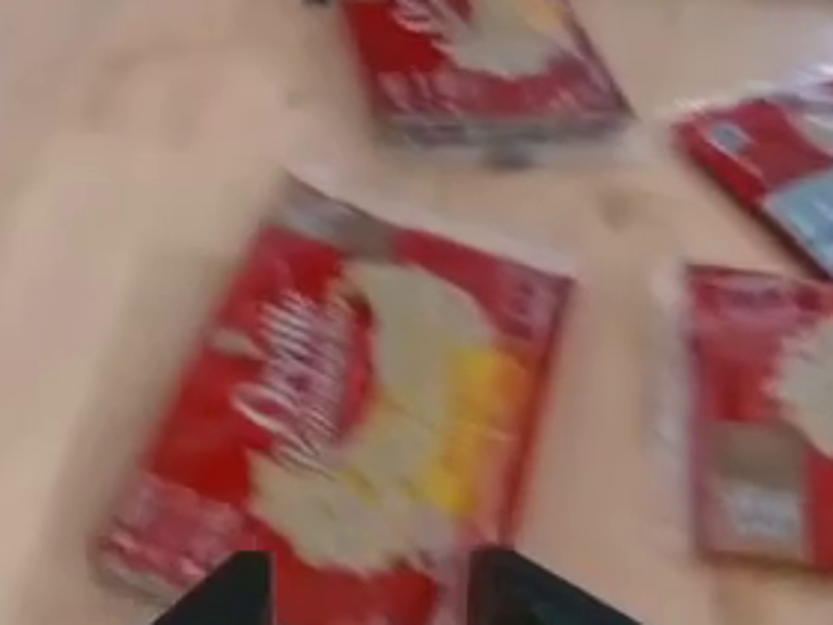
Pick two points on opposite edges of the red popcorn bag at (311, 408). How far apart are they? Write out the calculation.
Real size ~ 10.2 cm
Edge pixels: (186, 366), (522, 480)
Size in pixels = sqrt((522 - 186)**2 + (480 - 366)**2) = 355 px
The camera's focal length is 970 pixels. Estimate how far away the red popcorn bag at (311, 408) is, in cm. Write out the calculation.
Depth = focal length * real size / size in pixels = 970 * 10.2 / 355 = 27.9 cm
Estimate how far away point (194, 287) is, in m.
0.32
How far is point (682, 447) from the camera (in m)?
0.29
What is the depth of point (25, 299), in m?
0.31
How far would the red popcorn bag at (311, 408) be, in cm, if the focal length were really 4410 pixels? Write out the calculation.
Depth = focal length * real size / size in pixels = 4410 * 10.2 / 355 = 126.7 cm
